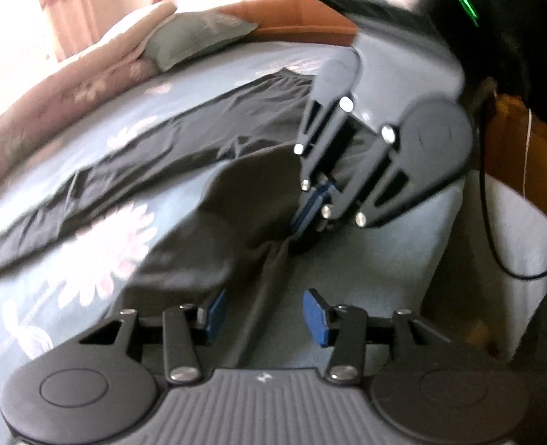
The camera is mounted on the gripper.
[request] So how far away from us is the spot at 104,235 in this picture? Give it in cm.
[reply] Around 25.9 cm.
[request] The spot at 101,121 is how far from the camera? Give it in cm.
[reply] Around 58.0 cm.
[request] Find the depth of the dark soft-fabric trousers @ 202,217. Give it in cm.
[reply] Around 18.6 cm.
